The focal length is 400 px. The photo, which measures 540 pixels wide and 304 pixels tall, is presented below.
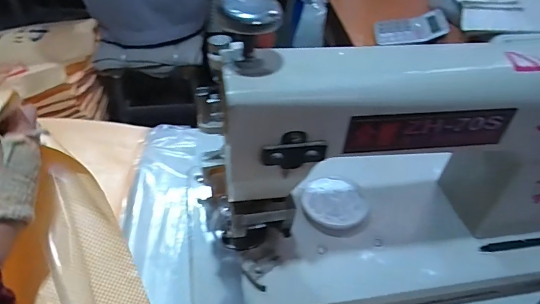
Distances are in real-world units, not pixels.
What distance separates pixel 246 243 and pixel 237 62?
24.9cm

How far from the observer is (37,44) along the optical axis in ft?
4.676

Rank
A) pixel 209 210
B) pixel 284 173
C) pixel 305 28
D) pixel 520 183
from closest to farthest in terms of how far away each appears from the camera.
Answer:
pixel 284 173 < pixel 520 183 < pixel 209 210 < pixel 305 28

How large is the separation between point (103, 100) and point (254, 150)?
4.009ft

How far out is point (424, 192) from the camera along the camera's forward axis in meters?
0.568

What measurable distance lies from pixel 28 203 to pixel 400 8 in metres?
1.277

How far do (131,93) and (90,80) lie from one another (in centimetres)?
29.9

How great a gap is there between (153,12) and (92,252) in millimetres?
1086

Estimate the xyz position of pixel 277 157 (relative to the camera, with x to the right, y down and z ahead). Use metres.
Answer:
(0.007, 0.005, 0.354)

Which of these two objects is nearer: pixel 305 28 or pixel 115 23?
pixel 115 23

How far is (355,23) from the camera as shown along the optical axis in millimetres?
1343

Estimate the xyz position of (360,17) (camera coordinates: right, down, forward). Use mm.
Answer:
(306, -456, 1337)

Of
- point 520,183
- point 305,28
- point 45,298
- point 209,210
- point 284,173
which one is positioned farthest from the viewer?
point 305,28

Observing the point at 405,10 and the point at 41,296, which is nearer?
the point at 41,296

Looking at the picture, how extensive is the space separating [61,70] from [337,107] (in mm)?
1142

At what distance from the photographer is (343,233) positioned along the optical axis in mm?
514

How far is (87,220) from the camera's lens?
1.097 ft

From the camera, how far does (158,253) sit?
1.732ft

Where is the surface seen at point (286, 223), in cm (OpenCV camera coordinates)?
(1.9, 8.4, 46.6)

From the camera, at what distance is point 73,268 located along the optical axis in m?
0.320

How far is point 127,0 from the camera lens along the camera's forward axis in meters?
1.229

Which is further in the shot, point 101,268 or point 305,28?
point 305,28

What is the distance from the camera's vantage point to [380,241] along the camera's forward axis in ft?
1.666
